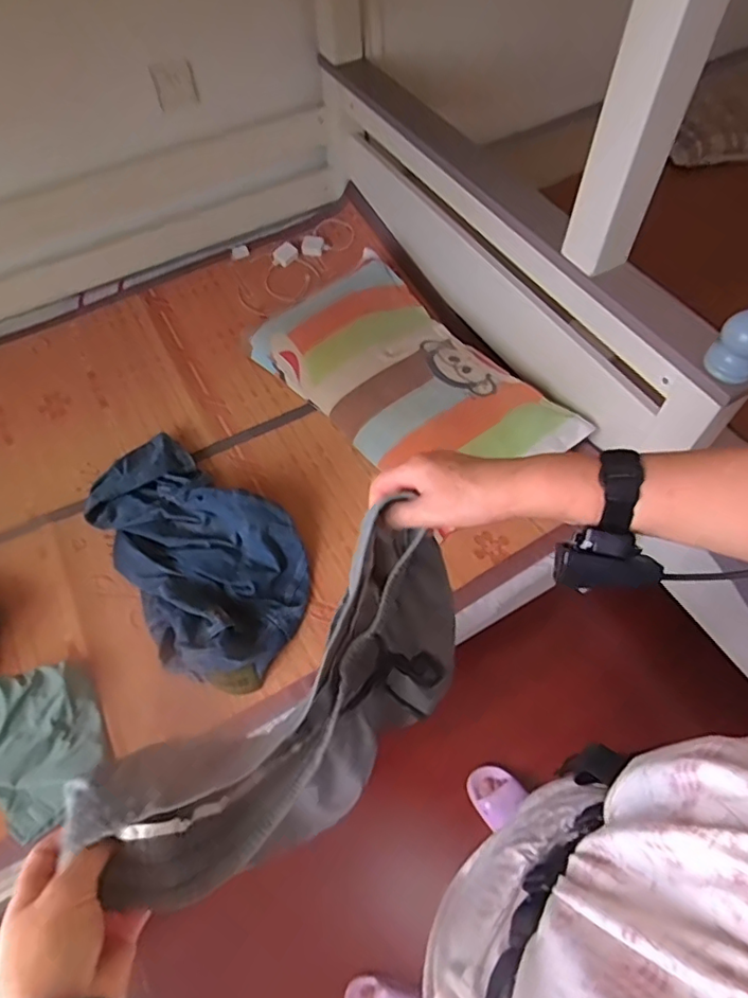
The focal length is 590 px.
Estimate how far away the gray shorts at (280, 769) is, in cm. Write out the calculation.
Edge pixels: (99, 900), (449, 578)
Real size ≈ 39.6 cm
Size in the image = √((449 − 99)² + (900 − 578)²) = 476 px
Distance = focal length × real size ÷ size in the image = 590 × 39.6 ÷ 476 = 49.1 cm
